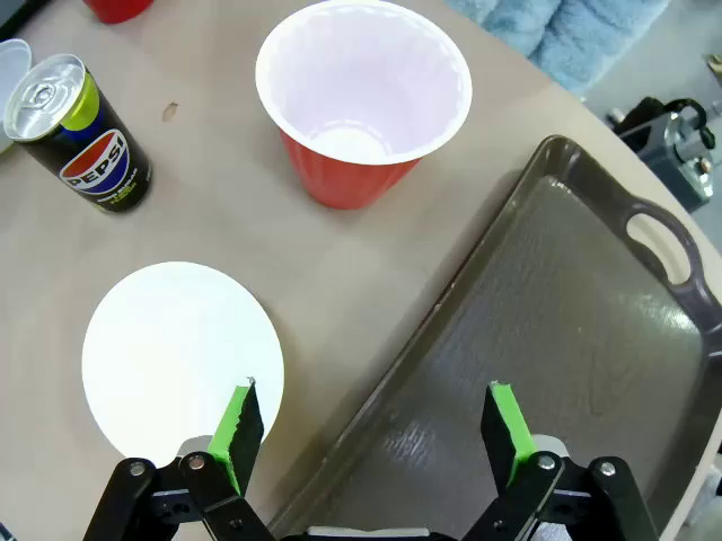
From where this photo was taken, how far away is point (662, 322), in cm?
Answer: 28.1 centimetres
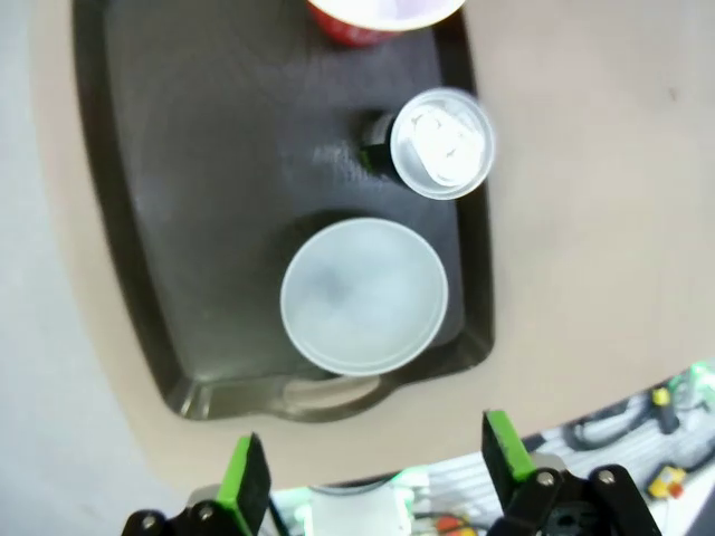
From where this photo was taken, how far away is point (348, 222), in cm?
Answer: 30.0 centimetres
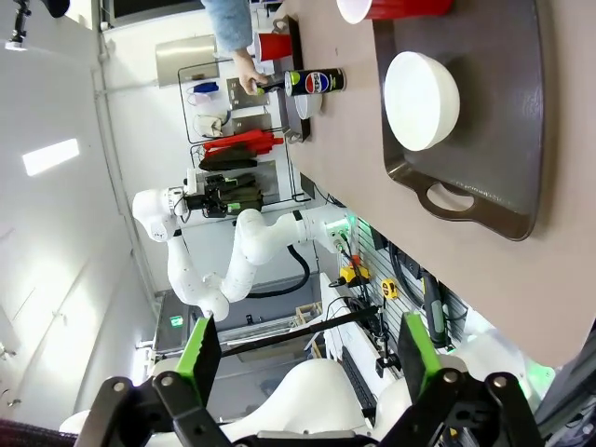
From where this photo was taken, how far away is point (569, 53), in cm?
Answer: 17.8 centimetres
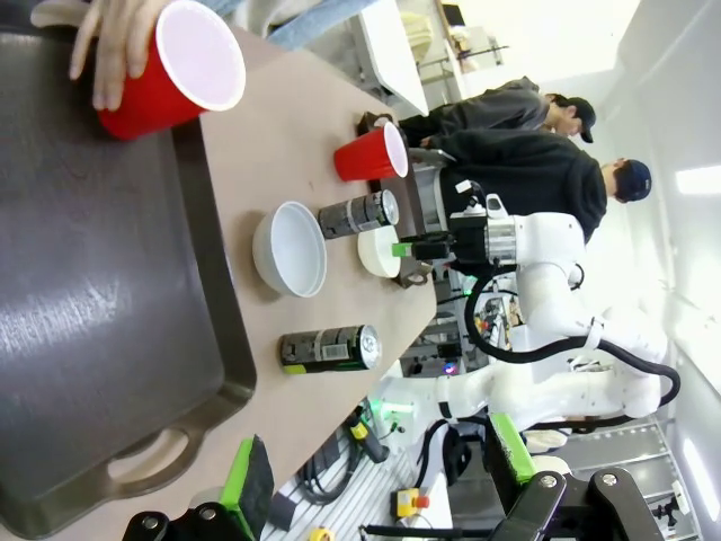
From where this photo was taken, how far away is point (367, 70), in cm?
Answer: 117.6 centimetres
